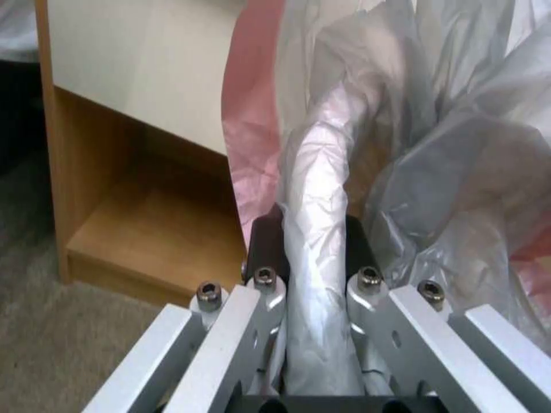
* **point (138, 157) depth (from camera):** 67.1 cm
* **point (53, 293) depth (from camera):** 47.3 cm
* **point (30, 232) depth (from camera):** 51.8 cm
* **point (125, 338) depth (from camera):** 47.1 cm
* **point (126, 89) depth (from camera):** 34.0 cm
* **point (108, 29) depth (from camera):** 31.2 cm
